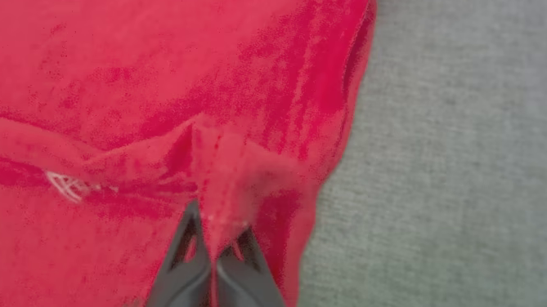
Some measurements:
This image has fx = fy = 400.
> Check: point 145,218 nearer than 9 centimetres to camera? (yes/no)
No
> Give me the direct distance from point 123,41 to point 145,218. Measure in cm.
Around 7.0 centimetres
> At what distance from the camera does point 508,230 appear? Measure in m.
Around 0.121 metres
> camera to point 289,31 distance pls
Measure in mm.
Around 133 millimetres
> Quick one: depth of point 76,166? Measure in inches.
Around 4.6 inches
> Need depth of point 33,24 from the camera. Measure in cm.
Around 14.9 centimetres
